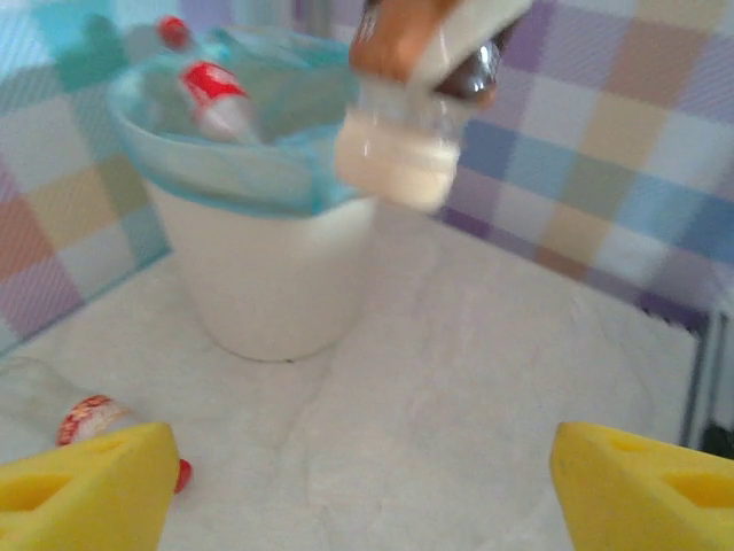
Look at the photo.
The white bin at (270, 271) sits 43.7 centimeters from the camera.
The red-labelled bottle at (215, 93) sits 43.0 centimeters from the camera.
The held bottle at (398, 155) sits 11.3 centimeters from the camera.
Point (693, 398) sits 54.7 centimeters from the camera.
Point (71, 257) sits 59.4 centimeters from the camera.
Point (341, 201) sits 40.0 centimeters from the camera.
